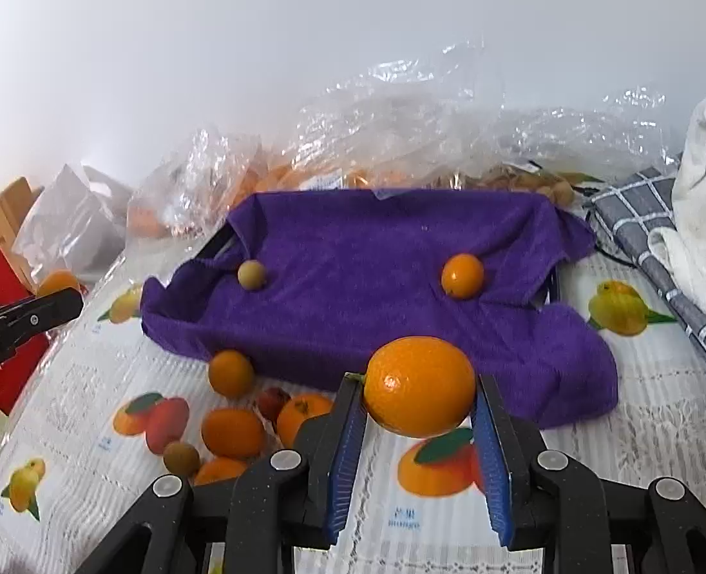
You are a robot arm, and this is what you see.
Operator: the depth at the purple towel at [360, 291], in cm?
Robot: 33.2
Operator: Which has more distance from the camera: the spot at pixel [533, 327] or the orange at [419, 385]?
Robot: spot at pixel [533, 327]
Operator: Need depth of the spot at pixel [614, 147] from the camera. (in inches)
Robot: 11.1
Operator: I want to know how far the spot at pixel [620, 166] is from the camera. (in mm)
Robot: 322
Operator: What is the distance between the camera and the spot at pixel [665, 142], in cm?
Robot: 25.8
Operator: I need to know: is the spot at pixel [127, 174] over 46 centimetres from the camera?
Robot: yes
